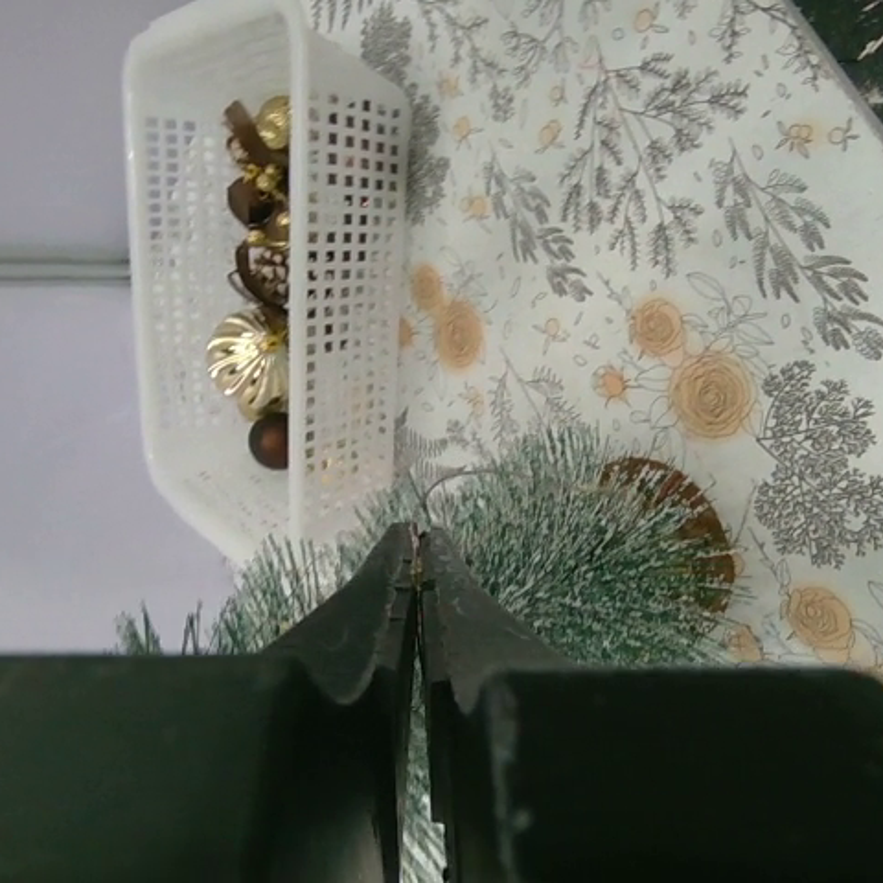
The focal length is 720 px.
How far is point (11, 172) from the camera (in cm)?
70.1
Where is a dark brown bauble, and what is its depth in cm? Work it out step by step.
Pixel: (271, 431)
Edge pixels: (268, 414), (268, 468)
Apparent span = 468 - 414 = 54 px
True span ≈ 4.2 cm
Distance = focal length × true span / apparent span = 720 × 4.2 / 54 = 56.0 cm
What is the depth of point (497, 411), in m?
0.43
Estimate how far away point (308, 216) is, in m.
0.38
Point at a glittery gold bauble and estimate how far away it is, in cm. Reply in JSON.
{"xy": [247, 348], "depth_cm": 52.8}
